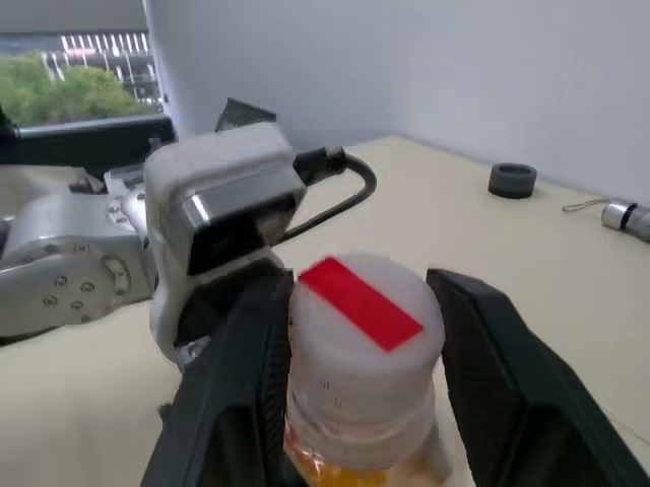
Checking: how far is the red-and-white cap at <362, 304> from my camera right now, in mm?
93 mm
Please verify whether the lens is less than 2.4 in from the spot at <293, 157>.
no
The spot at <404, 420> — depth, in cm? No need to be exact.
10 cm
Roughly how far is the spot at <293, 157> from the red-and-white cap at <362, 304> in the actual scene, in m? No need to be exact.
0.07 m
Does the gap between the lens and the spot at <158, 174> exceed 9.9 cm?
yes
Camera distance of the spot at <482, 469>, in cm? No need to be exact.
7 cm
